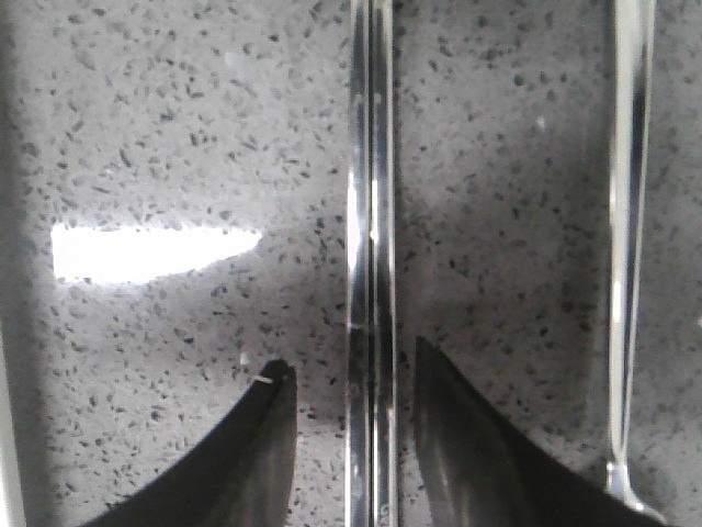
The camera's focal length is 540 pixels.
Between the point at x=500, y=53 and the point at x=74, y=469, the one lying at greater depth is the point at x=74, y=469.
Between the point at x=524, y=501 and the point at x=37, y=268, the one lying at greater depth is the point at x=37, y=268.
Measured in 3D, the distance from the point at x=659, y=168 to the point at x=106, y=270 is 5.1 inches.
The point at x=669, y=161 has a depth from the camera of 4.8 inches.
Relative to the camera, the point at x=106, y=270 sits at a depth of 5.0 inches.
